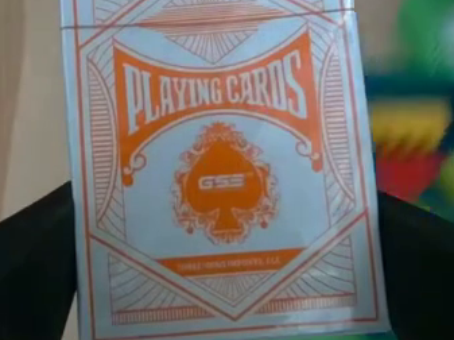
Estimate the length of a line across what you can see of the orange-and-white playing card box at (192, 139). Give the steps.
Actual size ≈ 6.2 cm
Opposite edges: (70, 149), (369, 125)
Apparent size = √((369 − 70)² + (149 − 125)²) = 300 px
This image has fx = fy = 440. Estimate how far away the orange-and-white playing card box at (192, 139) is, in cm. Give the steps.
Distance = focal length × actual size / apparent size = 440 × 6.2 / 300 = 9.1 cm
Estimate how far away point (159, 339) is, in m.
0.086
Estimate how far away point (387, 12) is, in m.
0.414
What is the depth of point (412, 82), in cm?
32.2
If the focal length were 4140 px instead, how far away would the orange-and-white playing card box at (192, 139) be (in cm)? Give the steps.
Distance = focal length × actual size / apparent size = 4140 × 6.2 / 300 = 85.6 cm
